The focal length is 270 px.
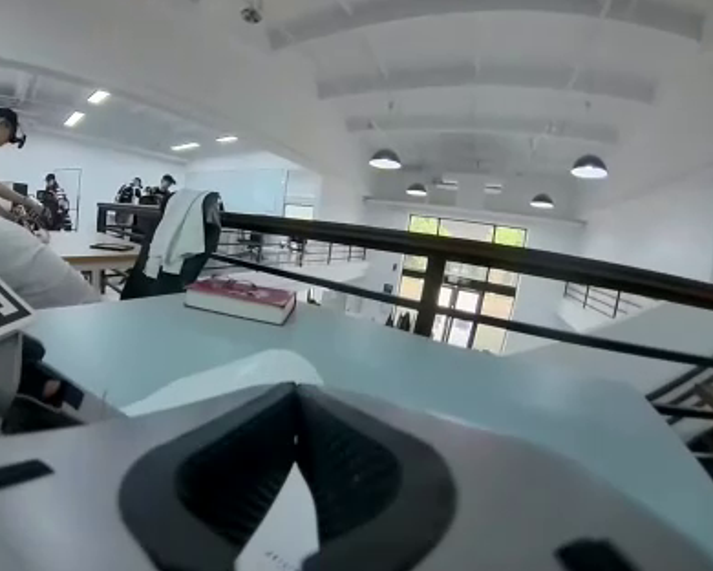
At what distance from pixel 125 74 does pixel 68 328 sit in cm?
337.8

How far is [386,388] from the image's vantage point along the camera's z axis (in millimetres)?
453

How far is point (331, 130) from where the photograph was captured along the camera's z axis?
5.10 metres

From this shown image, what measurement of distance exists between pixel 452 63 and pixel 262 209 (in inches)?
171.10

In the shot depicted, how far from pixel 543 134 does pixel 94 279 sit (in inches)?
265.23

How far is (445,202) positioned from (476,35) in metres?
3.79

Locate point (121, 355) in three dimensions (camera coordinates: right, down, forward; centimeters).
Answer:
(-37.8, 12.8, 35.3)

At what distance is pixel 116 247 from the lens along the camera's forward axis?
1.14 m

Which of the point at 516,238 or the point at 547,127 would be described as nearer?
the point at 547,127

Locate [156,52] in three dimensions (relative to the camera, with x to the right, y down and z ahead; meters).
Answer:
(-2.201, -2.670, 1.978)

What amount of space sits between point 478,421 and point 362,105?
5631mm

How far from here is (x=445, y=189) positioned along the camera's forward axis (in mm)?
6217

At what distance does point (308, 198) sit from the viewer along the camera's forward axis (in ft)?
17.77

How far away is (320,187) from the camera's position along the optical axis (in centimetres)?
536.0

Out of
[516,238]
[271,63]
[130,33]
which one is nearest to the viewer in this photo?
[130,33]

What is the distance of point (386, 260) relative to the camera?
739.7cm

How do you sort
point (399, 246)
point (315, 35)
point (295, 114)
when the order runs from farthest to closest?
point (295, 114) → point (315, 35) → point (399, 246)

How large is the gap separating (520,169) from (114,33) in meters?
7.23

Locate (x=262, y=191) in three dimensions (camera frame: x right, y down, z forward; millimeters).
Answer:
(-1915, -1942, 5247)

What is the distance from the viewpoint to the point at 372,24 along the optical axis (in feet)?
8.36

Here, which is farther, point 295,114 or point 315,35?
point 295,114

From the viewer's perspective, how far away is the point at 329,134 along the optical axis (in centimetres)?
508.3

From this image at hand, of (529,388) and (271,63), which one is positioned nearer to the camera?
(529,388)
